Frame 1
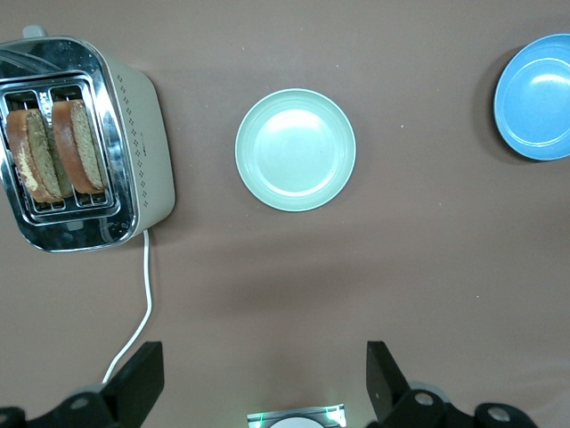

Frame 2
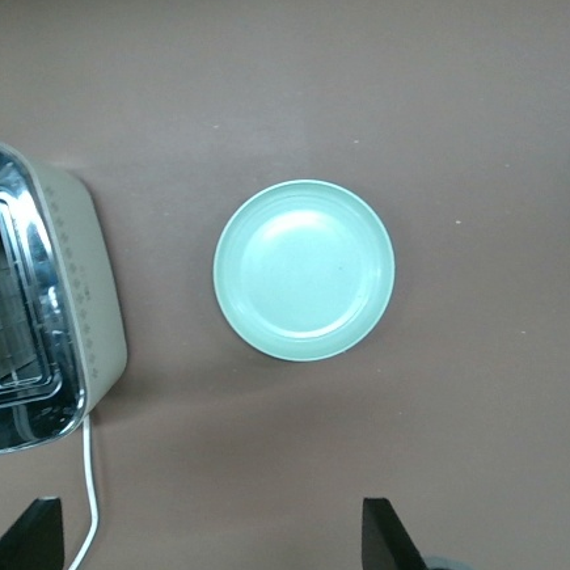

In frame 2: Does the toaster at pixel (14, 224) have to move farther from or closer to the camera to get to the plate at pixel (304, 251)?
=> Farther.
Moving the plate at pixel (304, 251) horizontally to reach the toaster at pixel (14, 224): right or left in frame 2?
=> Left.
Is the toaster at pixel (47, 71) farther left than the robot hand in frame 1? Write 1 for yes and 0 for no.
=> 1
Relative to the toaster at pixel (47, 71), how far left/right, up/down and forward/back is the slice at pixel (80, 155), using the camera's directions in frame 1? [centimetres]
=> 4.6 cm right, 9.8 cm down, 1.2 cm back.
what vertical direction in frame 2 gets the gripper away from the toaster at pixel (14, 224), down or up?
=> Down.
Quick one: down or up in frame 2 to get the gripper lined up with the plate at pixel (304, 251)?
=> Up.
